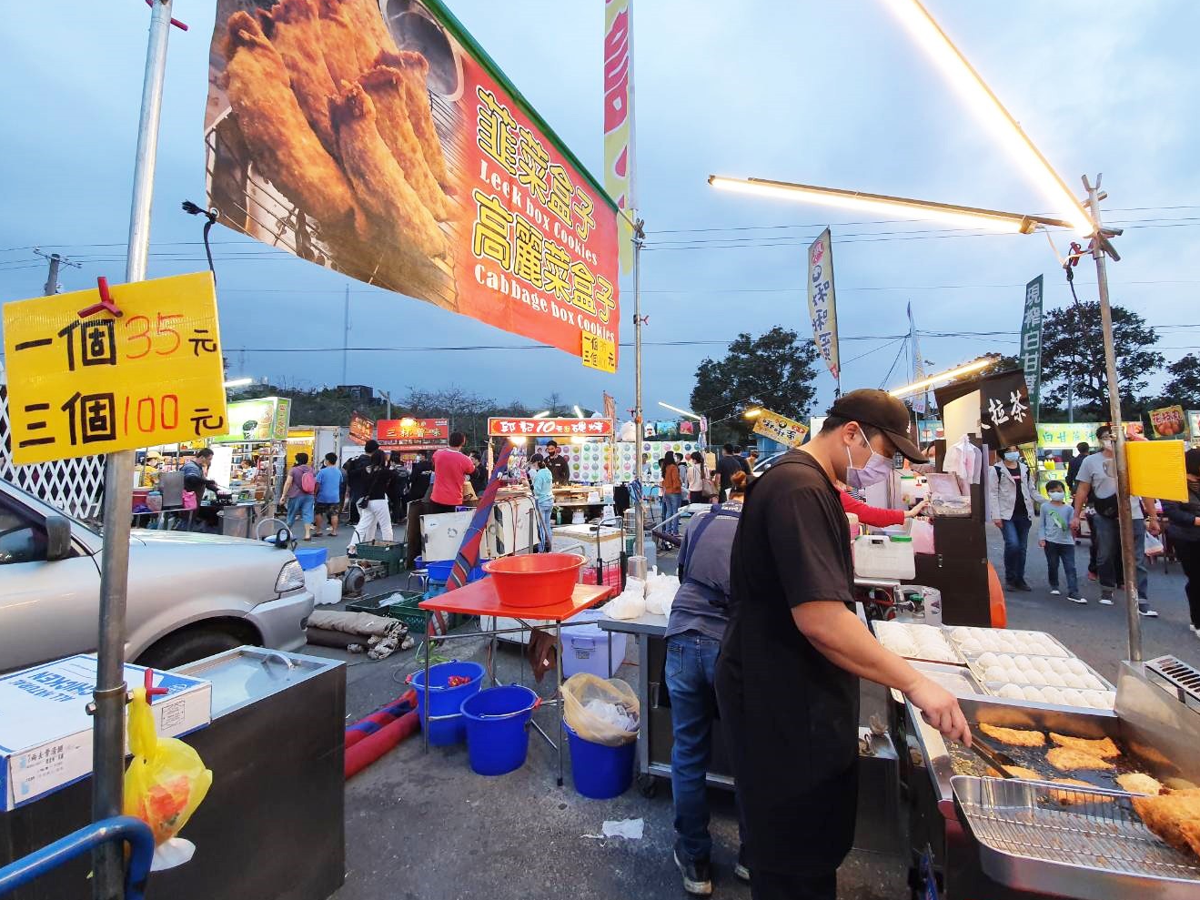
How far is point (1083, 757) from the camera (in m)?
1.862
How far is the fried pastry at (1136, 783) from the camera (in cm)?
168.6
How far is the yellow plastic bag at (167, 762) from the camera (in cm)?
132.2
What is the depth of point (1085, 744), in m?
1.944
